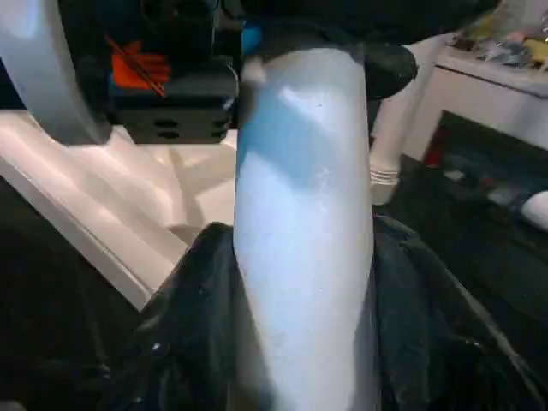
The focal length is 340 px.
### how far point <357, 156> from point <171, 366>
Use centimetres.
I'd say 6.5 centimetres.

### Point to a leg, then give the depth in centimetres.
<304, 258>, 7.9 centimetres

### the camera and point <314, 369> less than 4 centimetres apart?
no

